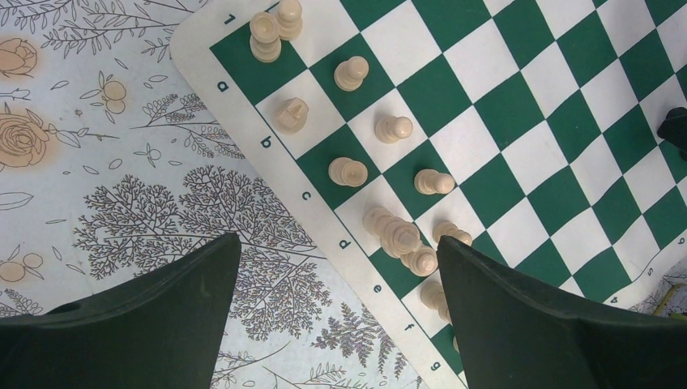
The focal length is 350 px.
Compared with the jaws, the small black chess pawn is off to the right.
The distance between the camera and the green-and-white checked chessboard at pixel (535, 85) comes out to 22.7 centimeters.
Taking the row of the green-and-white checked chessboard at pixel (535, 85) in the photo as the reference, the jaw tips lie below it.
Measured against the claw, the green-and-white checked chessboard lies right.
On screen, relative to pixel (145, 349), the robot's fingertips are higher.
